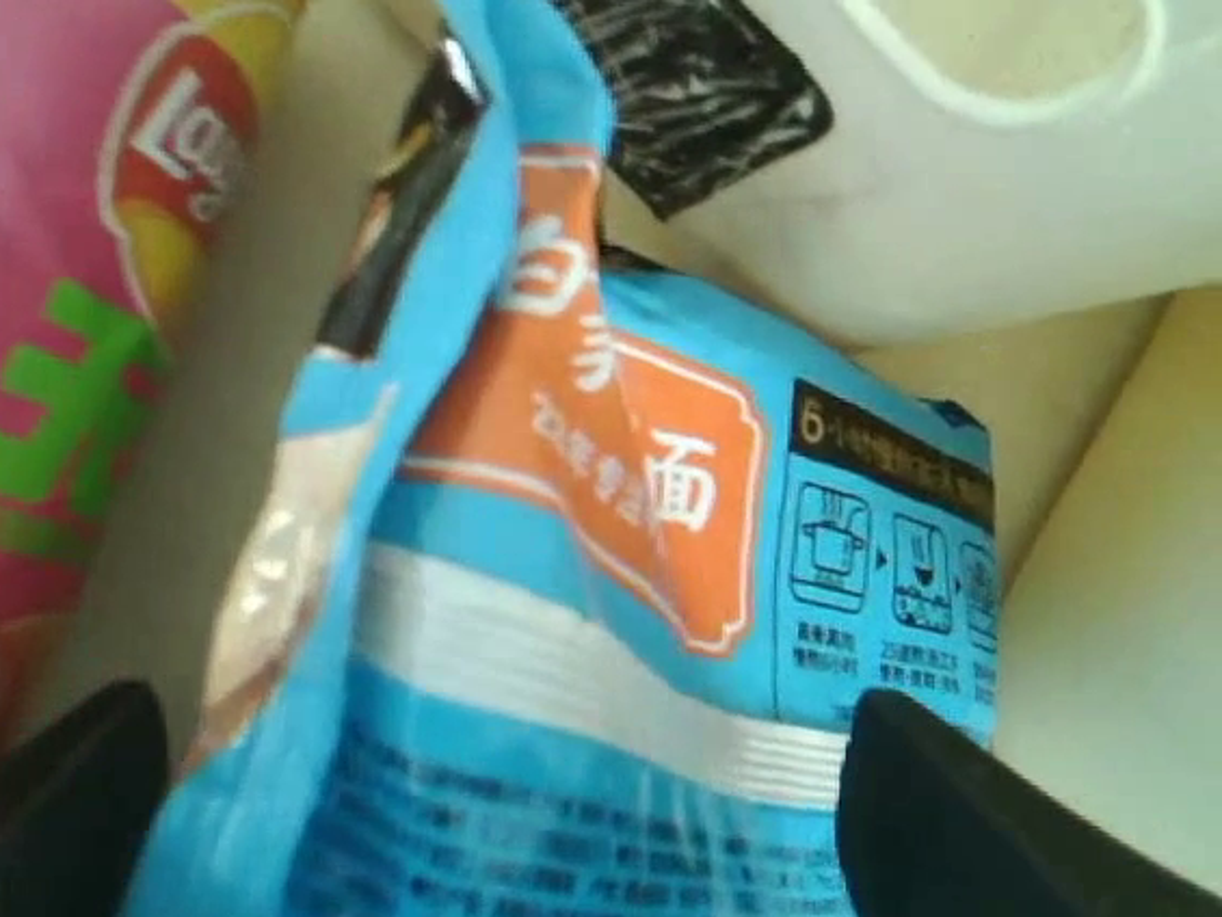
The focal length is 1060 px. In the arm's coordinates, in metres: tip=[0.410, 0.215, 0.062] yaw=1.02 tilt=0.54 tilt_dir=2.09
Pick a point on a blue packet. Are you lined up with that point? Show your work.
Blue packet: at (552, 825)
Spot straight below the gripper: (521, 756)
Offset right in the picture ≈ -0.005 m (measured in the arm's xy plane; from this camera angle, the point appears right of the landing spot)
Offset up in the picture ≈ -0.002 m
Picture right, in the arm's axes = (cos(yaw), sin(yaw)) = (cos(1.02), sin(1.02)) = (0.523, 0.852)
Picture up, in the arm's axes = (-sin(yaw), cos(yaw)) = (-0.852, 0.523)
Move = offset right × picture right + offset up × picture up = -0.005 × (0.523, 0.852) + (-0.002) × (-0.852, 0.523) = (-0.001, -0.005) m
New position = tip + move = (0.410, 0.215) + (-0.001, -0.005) = (0.409, 0.210) m
Length of the move = √((-0.001)² + (-0.005)²) = 0.005 m
Lined up (within 0.02 m)? 0.005 < 0.02, so yes
